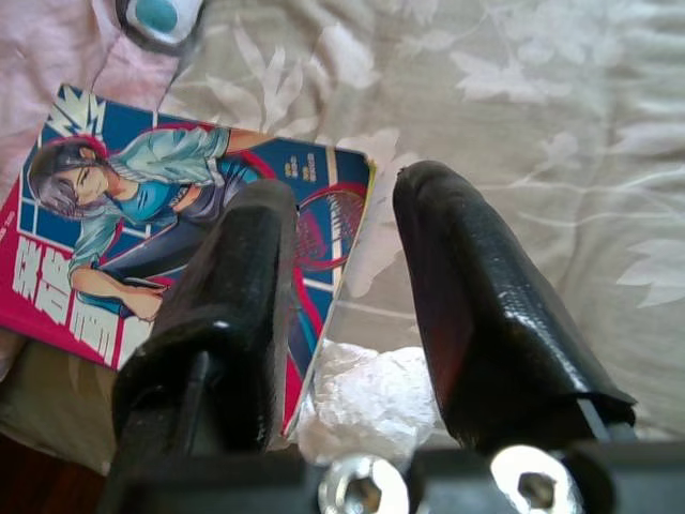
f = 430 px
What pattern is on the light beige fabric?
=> It has a pattern of pale leaves and flowers.
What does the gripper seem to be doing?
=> It seems to be reaching with open fingers toward things lying on a bed or cloth, perhaps to pick one up.
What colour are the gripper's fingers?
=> Black
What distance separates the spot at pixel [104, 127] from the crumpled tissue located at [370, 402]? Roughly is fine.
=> The 3D distance between the spot at pixel [104, 127] and the crumpled tissue located at [370, 402] comes to 0.23 metres.
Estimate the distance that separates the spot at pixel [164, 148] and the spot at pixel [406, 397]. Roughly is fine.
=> The spot at pixel [164, 148] and the spot at pixel [406, 397] are 0.20 metres apart.
